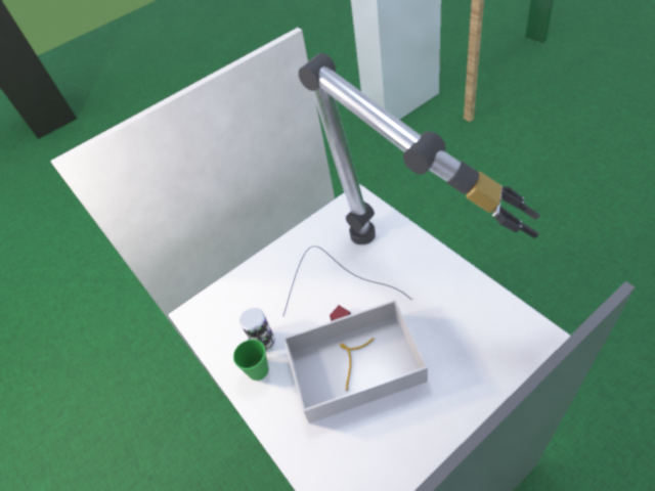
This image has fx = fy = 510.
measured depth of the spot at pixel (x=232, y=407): 2.20 m
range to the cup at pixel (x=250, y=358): 1.31 m
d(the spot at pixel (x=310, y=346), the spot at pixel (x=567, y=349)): 0.62 m
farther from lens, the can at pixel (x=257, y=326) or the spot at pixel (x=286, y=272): The spot at pixel (x=286, y=272)
